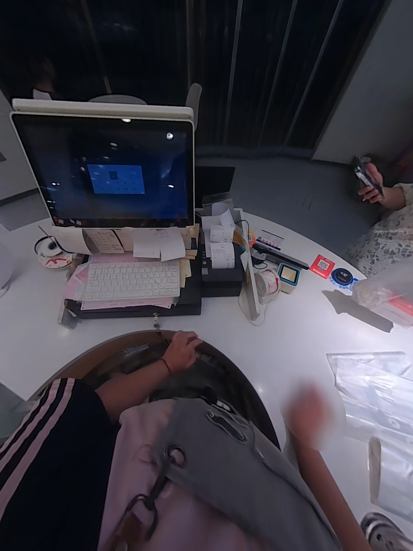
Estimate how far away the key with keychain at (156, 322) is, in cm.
64.6
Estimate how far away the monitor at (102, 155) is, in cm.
48.3
